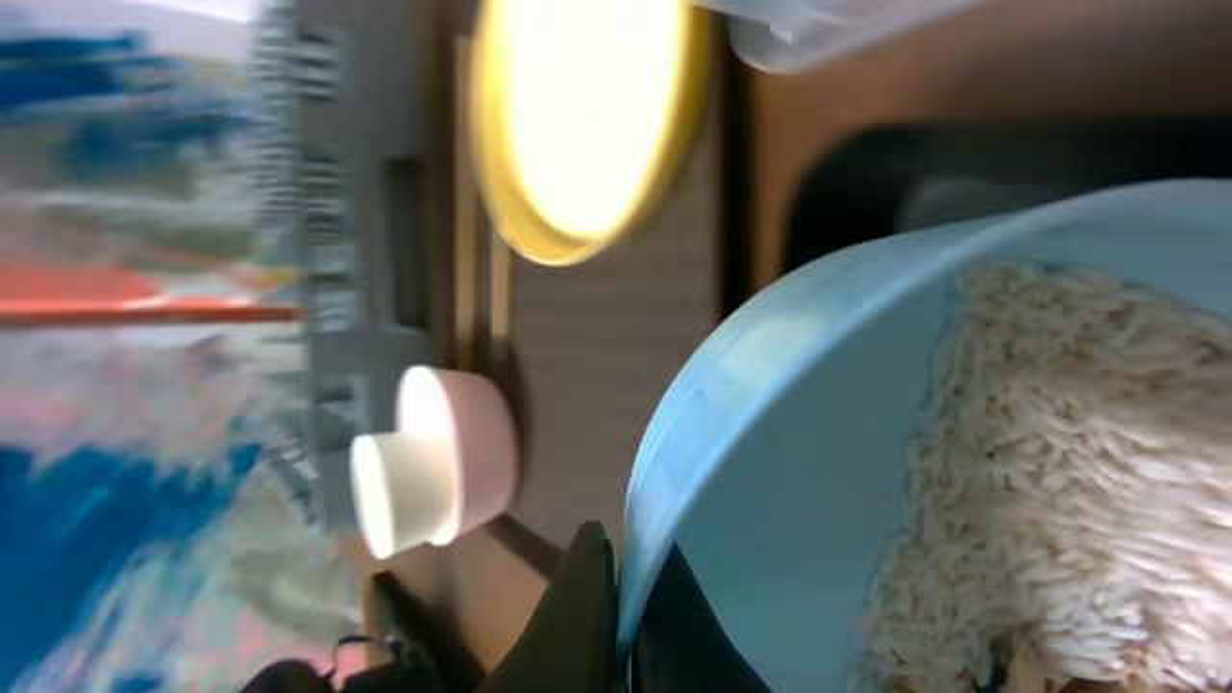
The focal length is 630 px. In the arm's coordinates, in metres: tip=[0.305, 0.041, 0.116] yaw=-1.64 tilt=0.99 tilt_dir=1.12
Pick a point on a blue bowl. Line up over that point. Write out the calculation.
Blue bowl: pixel (767, 484)
Spot straight below the gripper: (722, 536)
Gap right in the image ≈ 0.004 m
Gap up in the image ≈ 0.009 m
Image right, in the arm's axes = (cos(yaw), sin(yaw)) = (cos(-1.64), sin(-1.64)) = (-0.069, -0.998)
Image up, in the arm's axes = (-sin(yaw), cos(yaw)) = (0.998, -0.069)
Move = gap right · image right + gap up · image up = 0.004 · (-0.069, -0.998) + 0.009 · (0.998, -0.069) = (0.009, -0.005) m
Target = tip + move = (0.305, 0.041) + (0.009, -0.005) = (0.314, 0.036) m
Length of the move = √(0.009² + (-0.005)²) = 0.010 m
Lined up to begin with (within 0.02 m)? 0.010 < 0.02, so yes
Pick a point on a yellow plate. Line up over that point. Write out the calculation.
Yellow plate: pixel (580, 151)
Spot straight below the gripper: (722, 536)
Gap right in the image ≈ -0.200 m
Gap up in the image ≈ 0.107 m
Image right, in the arm's axes = (cos(yaw), sin(yaw)) = (cos(-1.64), sin(-1.64)) = (-0.069, -0.998)
Image up, in the arm's axes = (-sin(yaw), cos(yaw)) = (0.998, -0.069)
Move = gap right · image right + gap up · image up = -0.200 · (-0.069, -0.998) + 0.107 · (0.998, -0.069) = (0.121, 0.192) m
Target = tip + move = (0.305, 0.041) + (0.121, 0.192) = (0.426, 0.233) m
Length of the move = √(0.121² + 0.192²) = 0.227 m
Lined up to begin with (within 0.02 m)? 0.227 ≥ 0.02, so no
